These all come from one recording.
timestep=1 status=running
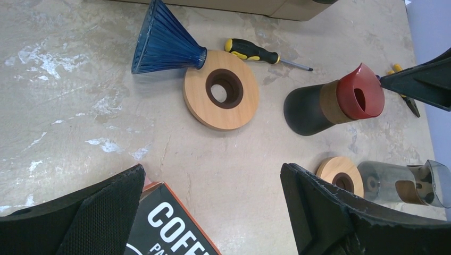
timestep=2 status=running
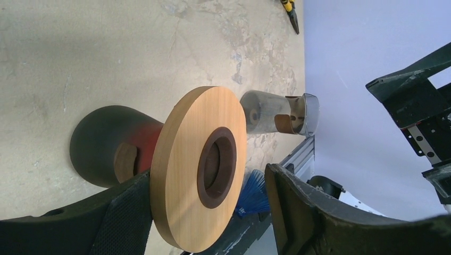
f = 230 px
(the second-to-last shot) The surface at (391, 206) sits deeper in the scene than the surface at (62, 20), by 0.24 meters.
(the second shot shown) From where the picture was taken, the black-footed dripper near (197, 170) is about 0.14 meters away.
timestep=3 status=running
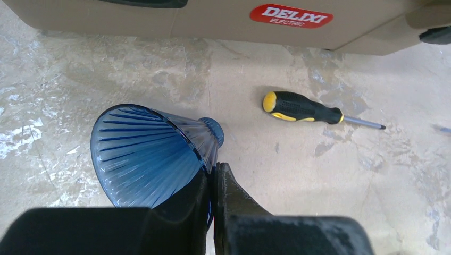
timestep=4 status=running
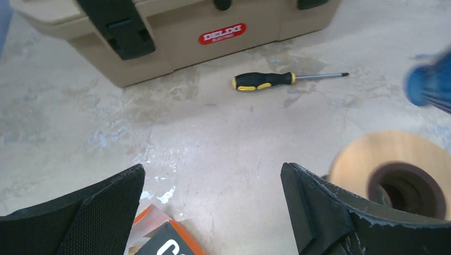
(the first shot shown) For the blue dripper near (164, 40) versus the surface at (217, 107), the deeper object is the surface at (217, 107).
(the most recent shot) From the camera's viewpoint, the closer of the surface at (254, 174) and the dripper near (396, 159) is the dripper near (396, 159).
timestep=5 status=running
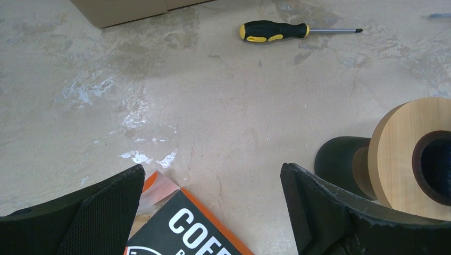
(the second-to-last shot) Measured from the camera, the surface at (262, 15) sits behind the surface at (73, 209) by 0.27 meters.
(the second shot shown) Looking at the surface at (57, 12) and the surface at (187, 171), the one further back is the surface at (57, 12).
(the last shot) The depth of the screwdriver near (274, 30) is 0.32 meters.
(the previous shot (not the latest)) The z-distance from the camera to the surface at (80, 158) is 0.37 meters.
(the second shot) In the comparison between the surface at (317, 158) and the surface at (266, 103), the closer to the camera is the surface at (266, 103).
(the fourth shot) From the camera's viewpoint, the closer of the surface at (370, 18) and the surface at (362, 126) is the surface at (362, 126).
